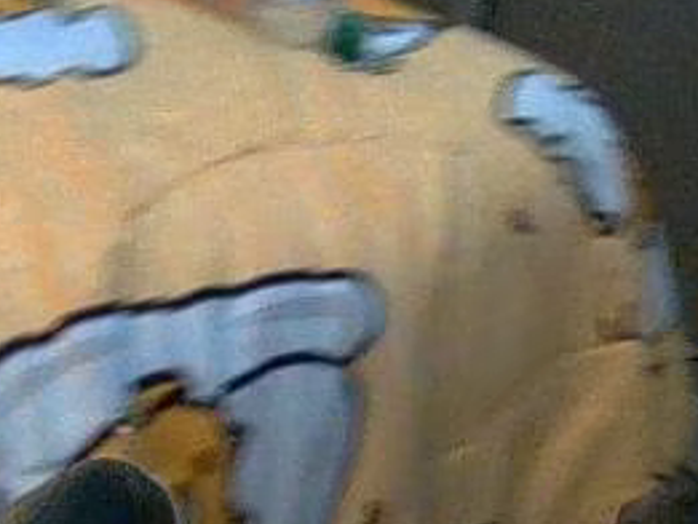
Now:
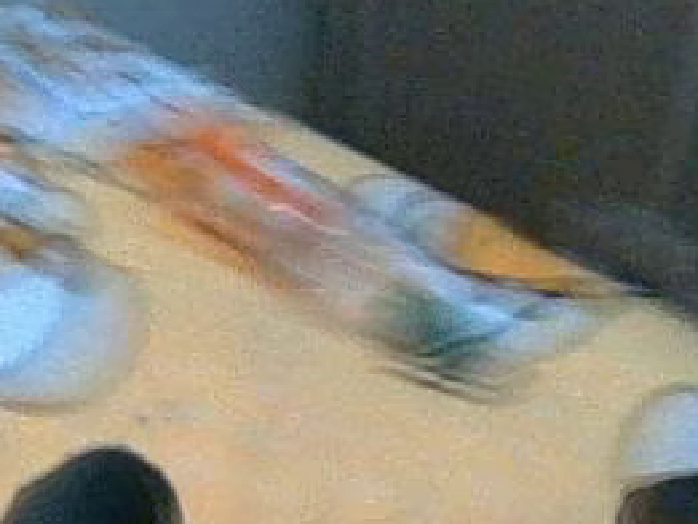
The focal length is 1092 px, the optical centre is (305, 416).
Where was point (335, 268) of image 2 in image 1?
[260, 8]
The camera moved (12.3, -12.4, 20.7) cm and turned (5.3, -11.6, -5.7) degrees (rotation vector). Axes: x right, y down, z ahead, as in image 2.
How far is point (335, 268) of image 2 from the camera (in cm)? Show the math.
In image 1: (260, 8)
Lens distortion: small
Corrected for the turn = (260, 8) rotated by (-5.3, 11.6, 5.7) degrees = (516, 123)
Parallax in x = 516 − 335 = 181 px
Pixels from centre = 516 − 305 = 211 px
Depth = (focal length × move right − pixels from centre × move ahead) / parallax = (1092 × 12.3 − 211 × 20.7) / 181 = (13431.6 − 4367.7) / 181 = 9063.9 / 181 = 50.1 cm
